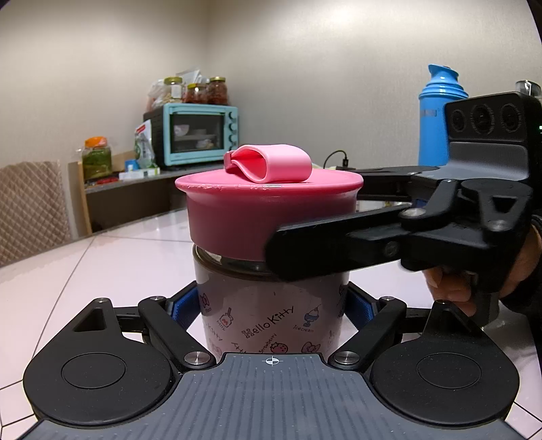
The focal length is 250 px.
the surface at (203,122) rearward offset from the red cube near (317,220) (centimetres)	no red cube in this image
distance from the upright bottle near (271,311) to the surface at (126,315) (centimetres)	5.7
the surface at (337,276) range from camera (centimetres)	9.5
